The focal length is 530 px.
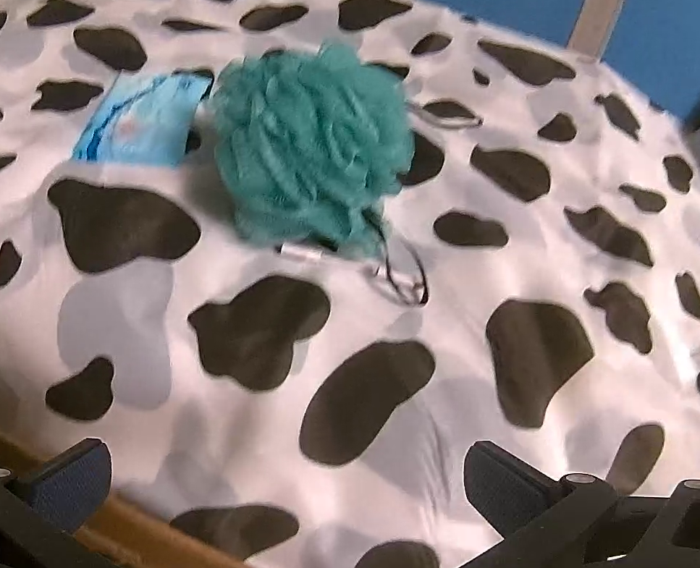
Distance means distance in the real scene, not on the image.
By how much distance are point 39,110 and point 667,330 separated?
0.501m

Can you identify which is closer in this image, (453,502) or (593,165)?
(453,502)

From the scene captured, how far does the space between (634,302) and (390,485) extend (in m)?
0.230

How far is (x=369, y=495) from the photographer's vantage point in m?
0.246

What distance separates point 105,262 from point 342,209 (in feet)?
0.442

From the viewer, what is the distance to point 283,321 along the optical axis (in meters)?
0.281

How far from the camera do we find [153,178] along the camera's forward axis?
0.334 m

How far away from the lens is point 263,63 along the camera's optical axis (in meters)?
0.294

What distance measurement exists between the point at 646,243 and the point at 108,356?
39.9 cm

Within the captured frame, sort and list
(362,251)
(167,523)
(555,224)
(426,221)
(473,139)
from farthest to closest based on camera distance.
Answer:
(473,139), (555,224), (426,221), (362,251), (167,523)

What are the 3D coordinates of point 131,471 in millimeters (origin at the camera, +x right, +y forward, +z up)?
(-107, 242, -93)

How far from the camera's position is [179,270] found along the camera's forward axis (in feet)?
0.957

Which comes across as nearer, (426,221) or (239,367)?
(239,367)

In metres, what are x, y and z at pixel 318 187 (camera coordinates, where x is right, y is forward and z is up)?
(-0.015, 0.276, 0.050)

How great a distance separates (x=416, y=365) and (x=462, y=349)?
0.030 meters

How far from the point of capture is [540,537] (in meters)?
0.069

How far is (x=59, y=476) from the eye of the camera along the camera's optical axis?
9.0 cm

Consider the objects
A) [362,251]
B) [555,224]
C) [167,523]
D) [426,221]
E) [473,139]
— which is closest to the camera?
[167,523]

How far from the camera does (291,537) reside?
239 millimetres

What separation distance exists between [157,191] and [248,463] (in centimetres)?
18.1

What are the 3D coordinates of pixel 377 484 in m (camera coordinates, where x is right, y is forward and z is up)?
(0.015, 0.248, -0.095)

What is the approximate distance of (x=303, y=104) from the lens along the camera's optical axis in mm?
271

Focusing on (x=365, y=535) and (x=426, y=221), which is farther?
(x=426, y=221)
